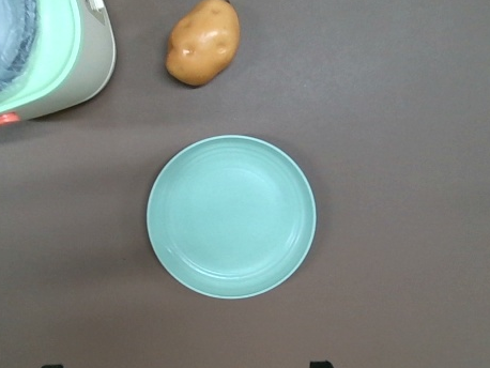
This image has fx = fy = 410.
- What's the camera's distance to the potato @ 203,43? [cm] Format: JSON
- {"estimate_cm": 41.6}
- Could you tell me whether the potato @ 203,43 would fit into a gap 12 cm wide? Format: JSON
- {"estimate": true}
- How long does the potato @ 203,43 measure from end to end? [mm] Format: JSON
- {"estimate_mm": 94}
